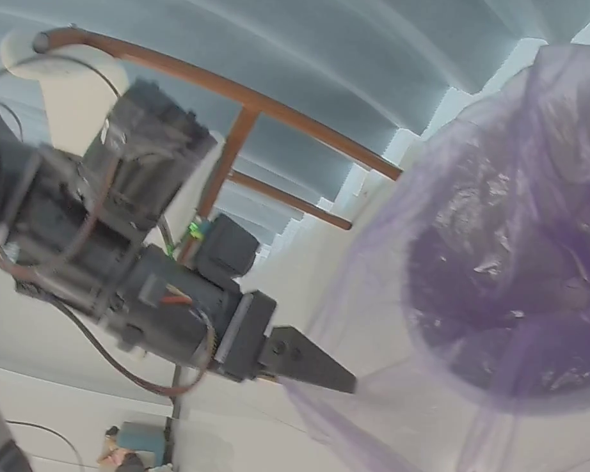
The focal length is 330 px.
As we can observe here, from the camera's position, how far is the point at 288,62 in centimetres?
78.0

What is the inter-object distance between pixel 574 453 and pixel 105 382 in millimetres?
4419

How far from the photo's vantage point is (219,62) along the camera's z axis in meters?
0.778

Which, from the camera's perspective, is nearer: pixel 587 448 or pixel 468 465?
pixel 587 448

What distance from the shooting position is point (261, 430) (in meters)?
1.069

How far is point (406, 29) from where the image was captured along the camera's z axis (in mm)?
559

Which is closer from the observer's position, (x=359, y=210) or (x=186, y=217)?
(x=186, y=217)

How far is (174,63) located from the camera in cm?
49.8

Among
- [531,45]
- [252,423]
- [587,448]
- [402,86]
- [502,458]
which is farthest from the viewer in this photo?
[252,423]

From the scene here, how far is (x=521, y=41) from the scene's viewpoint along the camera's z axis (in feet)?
1.823

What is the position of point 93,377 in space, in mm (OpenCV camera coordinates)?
(-2437, 1442, 3513)

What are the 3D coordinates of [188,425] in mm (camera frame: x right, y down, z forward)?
(-981, 1507, 2524)

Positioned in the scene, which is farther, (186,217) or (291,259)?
(291,259)

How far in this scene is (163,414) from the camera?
3.456 metres

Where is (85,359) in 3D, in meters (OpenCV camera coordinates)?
(-2.505, 1.235, 3.525)

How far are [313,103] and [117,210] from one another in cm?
71.7

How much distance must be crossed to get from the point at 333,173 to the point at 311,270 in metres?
0.319

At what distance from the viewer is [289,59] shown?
77.6 cm

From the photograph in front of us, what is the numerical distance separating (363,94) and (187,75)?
0.369 meters

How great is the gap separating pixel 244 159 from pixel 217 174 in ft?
1.512

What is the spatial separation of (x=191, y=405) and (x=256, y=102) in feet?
8.969

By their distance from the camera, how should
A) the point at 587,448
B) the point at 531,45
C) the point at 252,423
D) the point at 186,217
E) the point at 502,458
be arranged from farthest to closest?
the point at 252,423 > the point at 531,45 > the point at 186,217 > the point at 502,458 > the point at 587,448

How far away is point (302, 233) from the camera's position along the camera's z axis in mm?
1308
